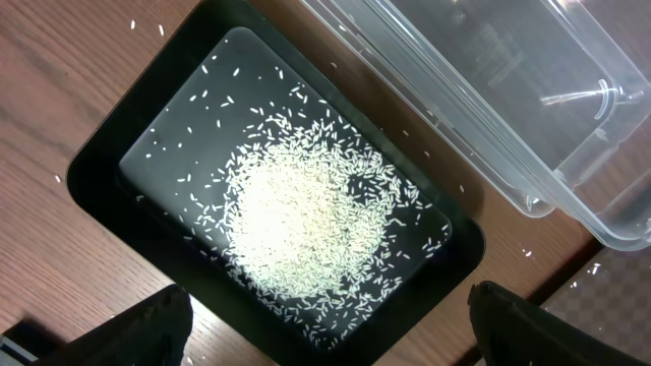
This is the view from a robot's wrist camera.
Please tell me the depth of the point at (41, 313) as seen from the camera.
29.7 centimeters
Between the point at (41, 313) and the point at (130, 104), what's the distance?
22.3 centimeters
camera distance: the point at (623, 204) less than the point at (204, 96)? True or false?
True
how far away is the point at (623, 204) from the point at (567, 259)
12.1 centimeters
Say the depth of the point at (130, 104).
22.9 centimeters
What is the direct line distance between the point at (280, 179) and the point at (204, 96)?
8.8 centimeters
